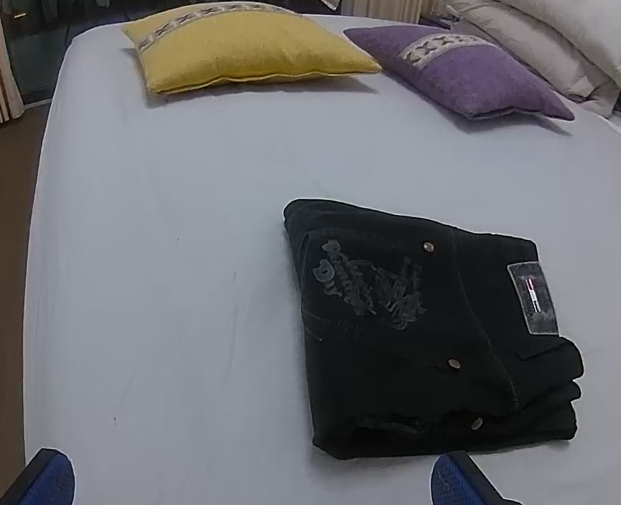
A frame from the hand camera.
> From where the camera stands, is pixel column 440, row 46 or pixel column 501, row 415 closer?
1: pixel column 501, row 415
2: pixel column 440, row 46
1: pixel column 501, row 415
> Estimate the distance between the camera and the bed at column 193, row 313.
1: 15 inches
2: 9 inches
1: 15 inches
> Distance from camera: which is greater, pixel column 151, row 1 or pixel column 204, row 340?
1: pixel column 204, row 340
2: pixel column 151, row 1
2: pixel column 151, row 1
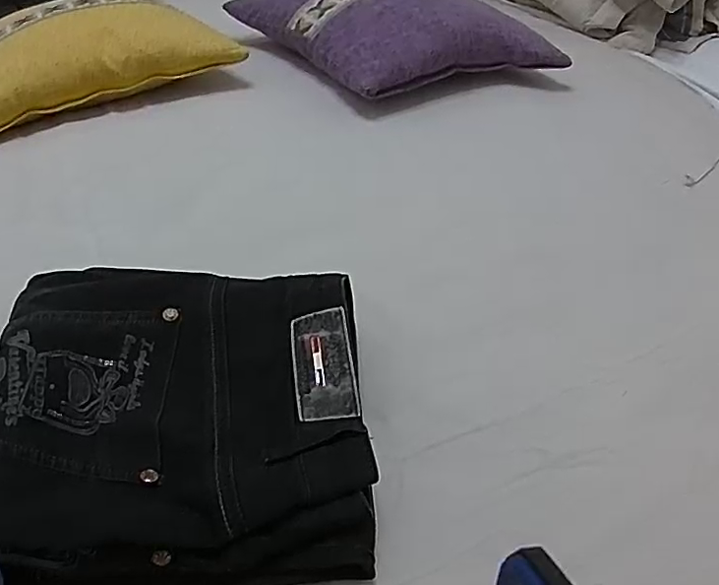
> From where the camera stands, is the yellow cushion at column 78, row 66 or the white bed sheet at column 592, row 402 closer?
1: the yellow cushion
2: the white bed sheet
2: the white bed sheet
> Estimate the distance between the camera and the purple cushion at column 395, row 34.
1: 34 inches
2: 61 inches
1: 34 inches
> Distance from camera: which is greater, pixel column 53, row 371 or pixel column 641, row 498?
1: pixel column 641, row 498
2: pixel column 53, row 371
1: pixel column 641, row 498
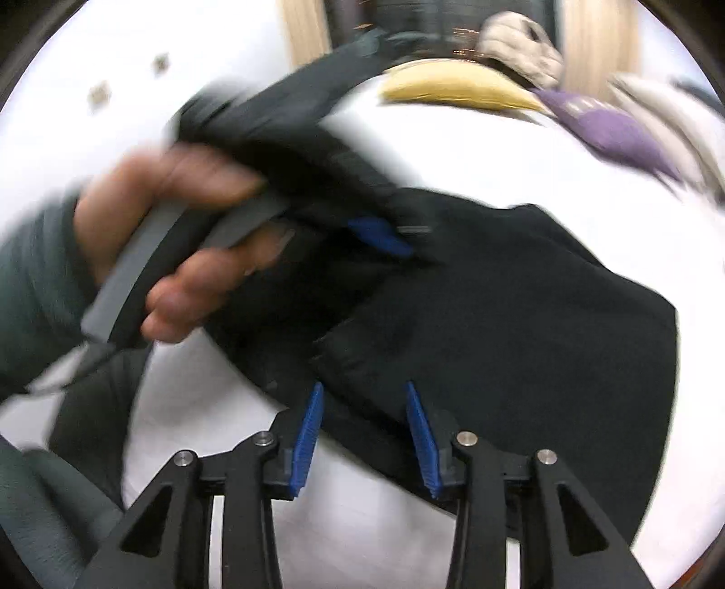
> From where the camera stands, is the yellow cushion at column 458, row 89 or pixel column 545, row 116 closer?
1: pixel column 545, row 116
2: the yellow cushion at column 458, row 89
2: the yellow cushion at column 458, row 89
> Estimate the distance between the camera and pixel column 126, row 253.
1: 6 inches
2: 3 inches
2: 3 inches
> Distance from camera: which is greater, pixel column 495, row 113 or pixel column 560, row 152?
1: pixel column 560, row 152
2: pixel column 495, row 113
2: pixel column 495, row 113
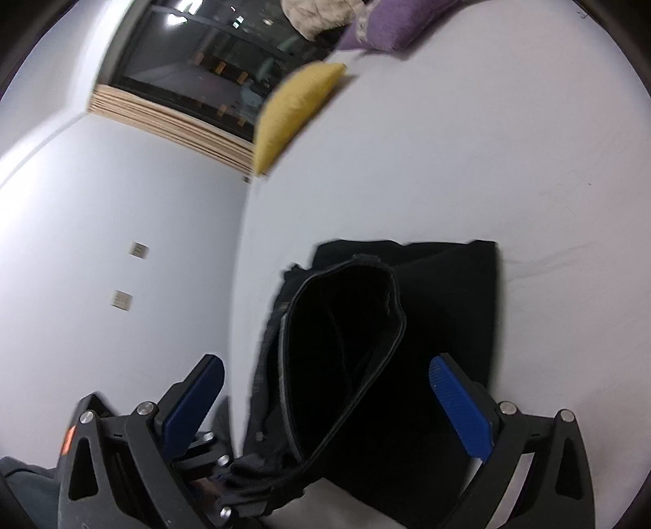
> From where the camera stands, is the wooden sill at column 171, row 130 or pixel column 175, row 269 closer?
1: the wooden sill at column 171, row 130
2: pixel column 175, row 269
2: pixel column 175, row 269
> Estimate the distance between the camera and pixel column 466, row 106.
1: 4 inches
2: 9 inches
2: 9 inches
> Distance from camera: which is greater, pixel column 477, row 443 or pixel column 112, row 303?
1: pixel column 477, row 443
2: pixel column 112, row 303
2: pixel column 112, row 303
